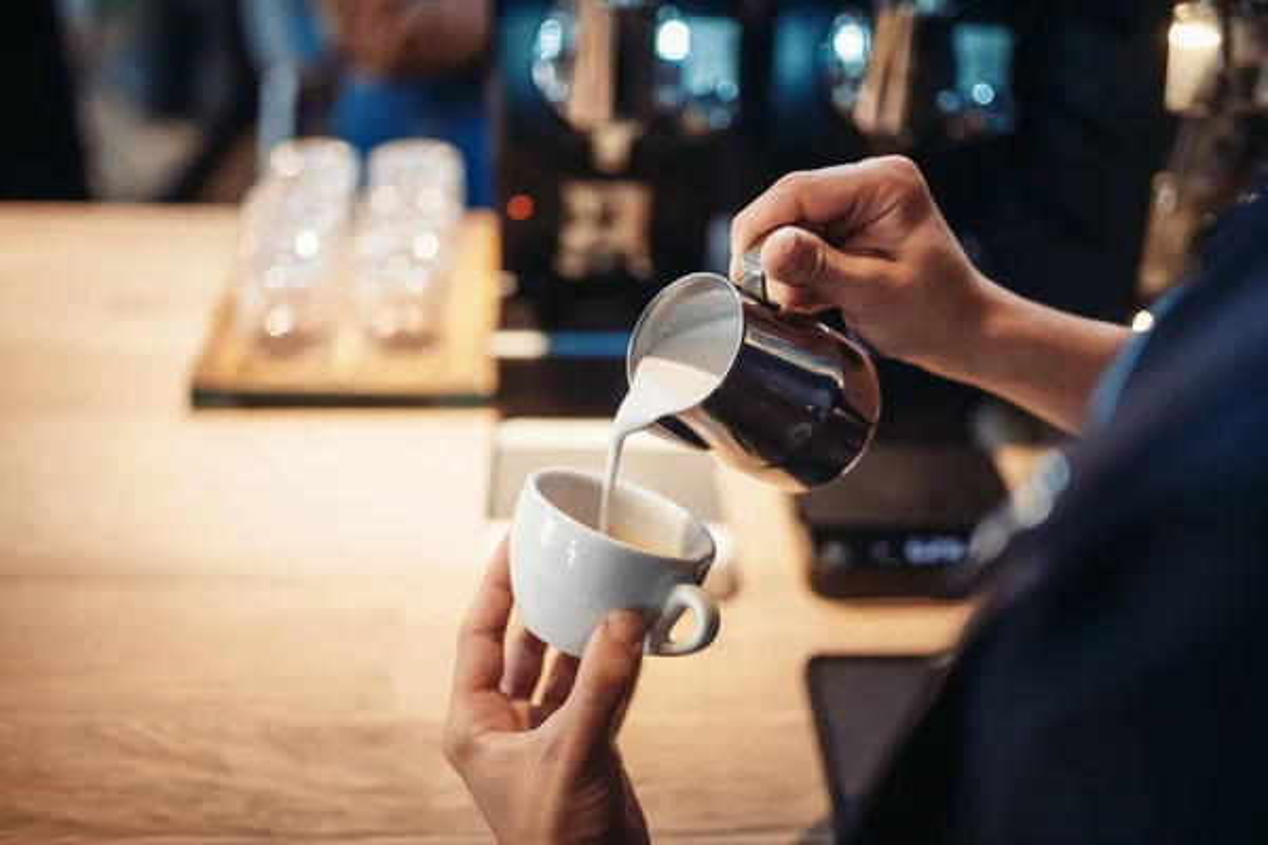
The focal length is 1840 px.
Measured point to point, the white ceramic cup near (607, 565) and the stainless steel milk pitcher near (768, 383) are eleven centimetres apart.
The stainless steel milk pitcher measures eight centimetres across.
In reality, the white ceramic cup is nine centimetres wide.
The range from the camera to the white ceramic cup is seventy-seven centimetres.
